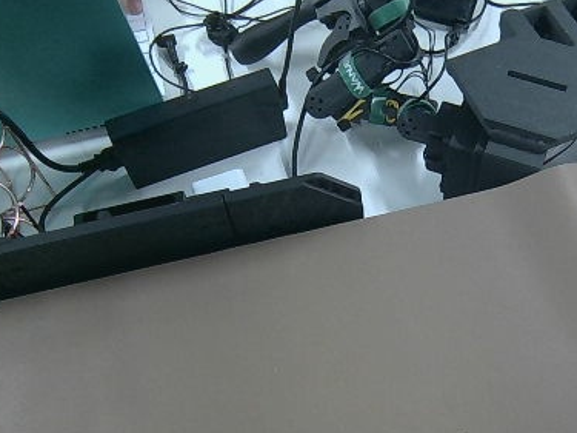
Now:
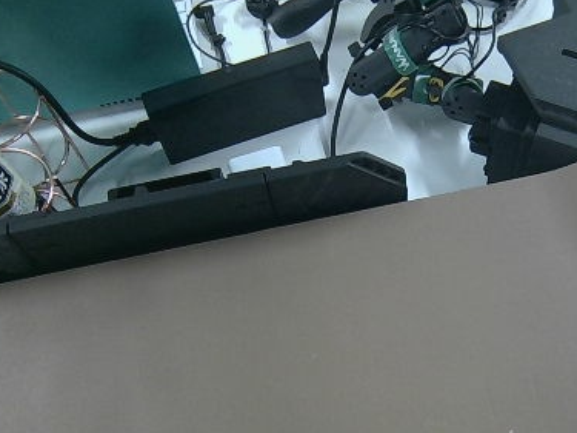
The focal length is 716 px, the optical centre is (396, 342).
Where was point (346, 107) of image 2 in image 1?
[306, 129]
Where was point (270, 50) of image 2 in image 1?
[231, 76]
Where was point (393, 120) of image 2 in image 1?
[352, 141]
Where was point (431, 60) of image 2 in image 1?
[386, 83]
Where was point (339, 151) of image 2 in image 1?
[299, 172]
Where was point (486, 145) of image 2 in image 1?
[441, 163]
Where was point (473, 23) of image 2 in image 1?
[425, 47]
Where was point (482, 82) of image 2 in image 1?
[435, 103]
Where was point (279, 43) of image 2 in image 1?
[239, 70]
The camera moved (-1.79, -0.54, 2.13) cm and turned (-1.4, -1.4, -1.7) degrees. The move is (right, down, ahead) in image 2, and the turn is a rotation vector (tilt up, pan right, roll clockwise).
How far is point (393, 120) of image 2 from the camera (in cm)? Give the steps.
Match in image 1: (352, 141)
Lens distortion: small
With the camera's turn undone = (352, 141) rotated by (1.4, 1.4, 1.7) degrees = (376, 121)
Parallax in x = 376 - 393 = -17 px
Pixels from centre = 376 - 396 = -20 px
Depth = (focal length × move right - pixels from centre × move ahead) / parallax = (716 × (-1.79) - (-20) × 2.13) / (-17) = (-1281.64 - (-42.6)) / (-17) = -1239.04 / (-17) = 72.9 cm
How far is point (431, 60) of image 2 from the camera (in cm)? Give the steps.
Match in image 1: (386, 83)
Lens distortion: small
With the camera's turn undone = (386, 83) rotated by (1.4, 1.4, 1.7) degrees = (412, 63)
Parallax in x = 412 - 431 = -19 px
Pixels from centre = 412 - 396 = 16 px
Depth = (focal length × move right - pixels from centre × move ahead) / parallax = (716 × (-1.79) - 16 × 2.13) / (-19) = (-1281.64 - 34.08) / (-19) = -1315.72 / (-19) = 69.2 cm
